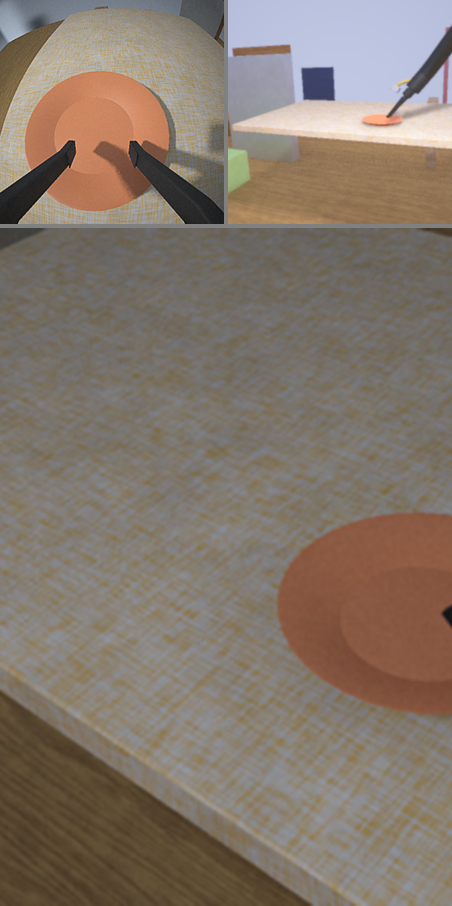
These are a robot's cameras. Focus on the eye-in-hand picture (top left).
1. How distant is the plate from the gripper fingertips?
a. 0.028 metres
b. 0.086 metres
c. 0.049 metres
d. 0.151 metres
a
